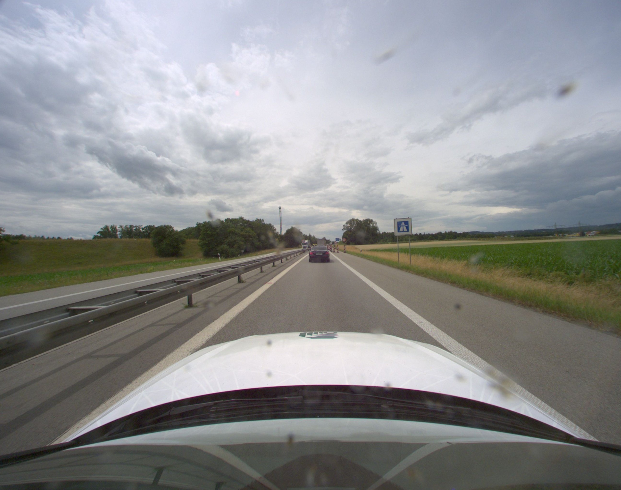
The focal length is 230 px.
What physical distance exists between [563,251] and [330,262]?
91.0ft

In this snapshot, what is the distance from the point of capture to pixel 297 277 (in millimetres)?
10668

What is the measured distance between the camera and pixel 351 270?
13213 millimetres

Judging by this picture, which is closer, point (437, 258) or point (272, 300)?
point (272, 300)

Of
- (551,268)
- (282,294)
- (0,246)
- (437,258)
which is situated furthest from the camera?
(0,246)

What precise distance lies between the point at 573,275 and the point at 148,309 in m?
19.4

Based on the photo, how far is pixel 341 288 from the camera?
7.91m

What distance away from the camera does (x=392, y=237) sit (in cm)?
1731

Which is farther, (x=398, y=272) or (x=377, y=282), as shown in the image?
(x=398, y=272)

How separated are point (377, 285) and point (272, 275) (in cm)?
567

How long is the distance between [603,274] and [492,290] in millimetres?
13432

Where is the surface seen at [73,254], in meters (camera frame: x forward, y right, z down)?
(74.05, -73.44, 3.00)

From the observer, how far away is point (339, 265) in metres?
16.4

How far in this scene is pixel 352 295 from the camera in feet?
22.1

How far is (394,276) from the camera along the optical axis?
10.5 m

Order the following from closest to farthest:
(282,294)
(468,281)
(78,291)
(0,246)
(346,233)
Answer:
(282,294)
(468,281)
(78,291)
(346,233)
(0,246)

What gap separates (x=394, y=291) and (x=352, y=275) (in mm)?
3829

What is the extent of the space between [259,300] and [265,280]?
3.69 m

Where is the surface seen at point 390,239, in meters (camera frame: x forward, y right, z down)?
(17.18, 5.97, -0.41)

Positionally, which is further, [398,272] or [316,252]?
[316,252]

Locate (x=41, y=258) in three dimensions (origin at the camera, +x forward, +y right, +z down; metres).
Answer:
(69.04, -77.63, 3.93)

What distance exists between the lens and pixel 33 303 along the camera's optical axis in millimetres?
7337

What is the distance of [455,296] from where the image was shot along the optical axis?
6.33m
